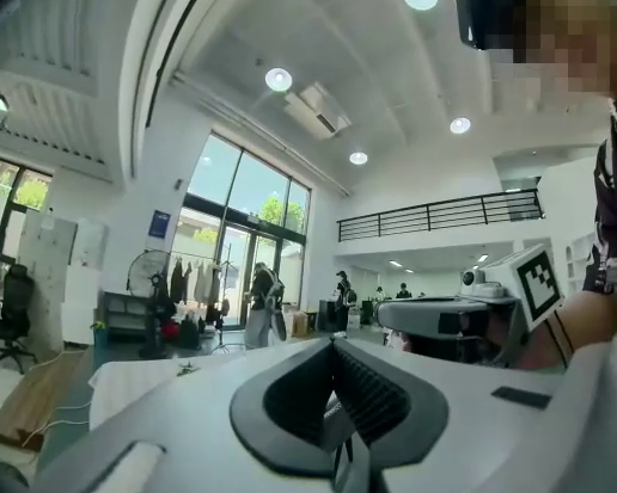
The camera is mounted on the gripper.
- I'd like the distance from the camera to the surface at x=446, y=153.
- ~4.25 m.
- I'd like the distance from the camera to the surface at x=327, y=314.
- ~4.95 m.
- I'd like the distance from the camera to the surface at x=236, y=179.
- ~4.29 m.
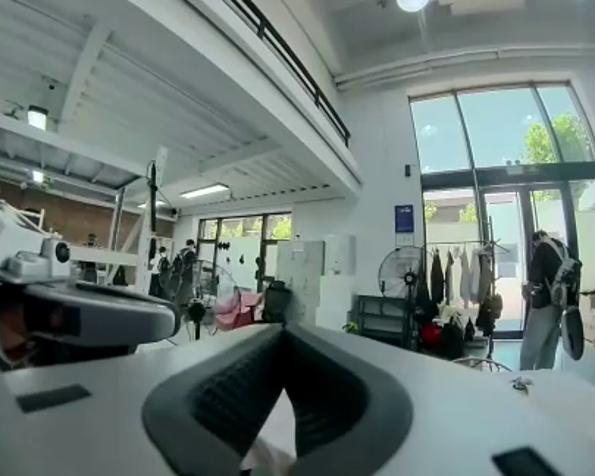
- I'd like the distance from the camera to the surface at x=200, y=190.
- ~3.56 m.
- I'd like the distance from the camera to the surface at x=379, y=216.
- ~3.66 m.
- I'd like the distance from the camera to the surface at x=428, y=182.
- ~3.54 m.
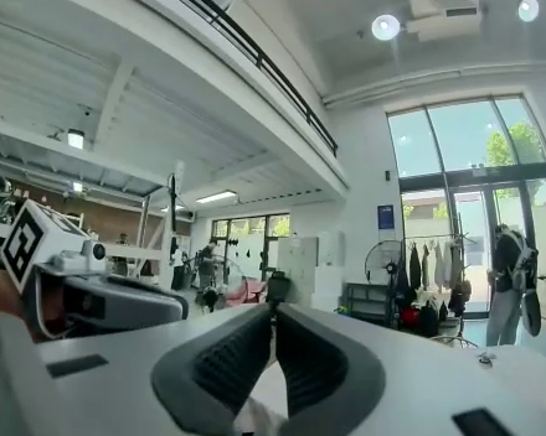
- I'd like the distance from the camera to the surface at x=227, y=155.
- ~2.87 m.
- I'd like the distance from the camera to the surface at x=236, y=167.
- ~3.06 m.
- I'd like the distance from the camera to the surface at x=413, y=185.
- ~3.22 m.
